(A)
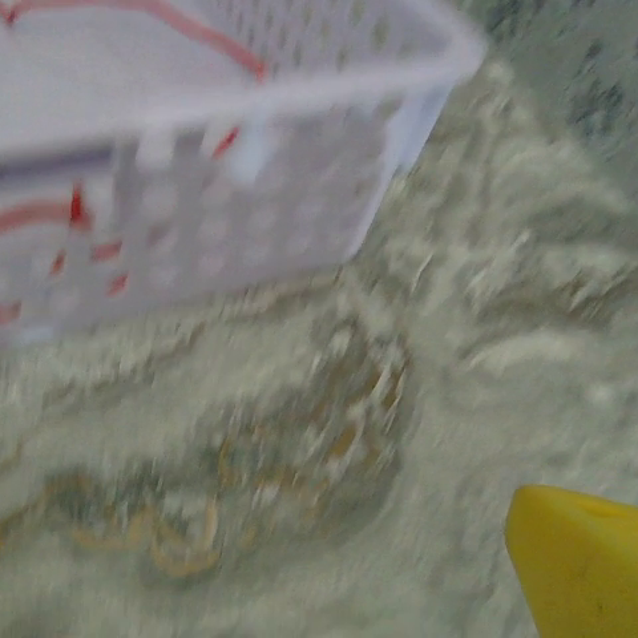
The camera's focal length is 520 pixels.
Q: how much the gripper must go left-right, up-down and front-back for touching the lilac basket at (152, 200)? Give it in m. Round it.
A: left 0.02 metres, then up 0.05 metres, then forward 0.05 metres
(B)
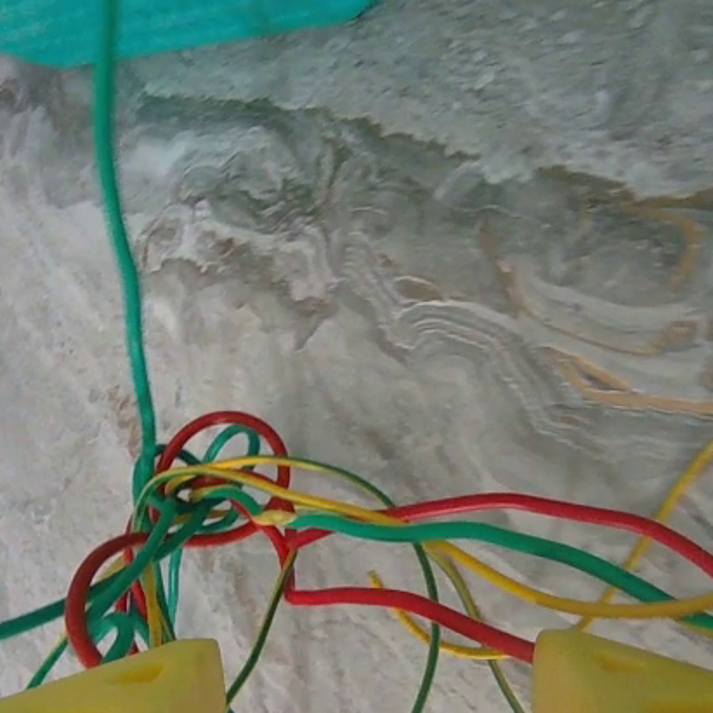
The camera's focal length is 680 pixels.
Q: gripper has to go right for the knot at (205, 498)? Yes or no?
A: no
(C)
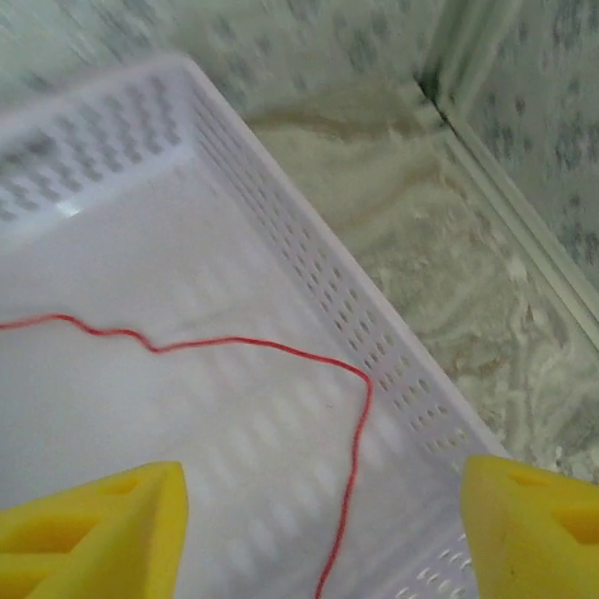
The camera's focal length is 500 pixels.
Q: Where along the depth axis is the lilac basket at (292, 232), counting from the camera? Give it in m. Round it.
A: roughly 0.29 metres
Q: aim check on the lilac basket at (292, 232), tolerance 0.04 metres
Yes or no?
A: yes
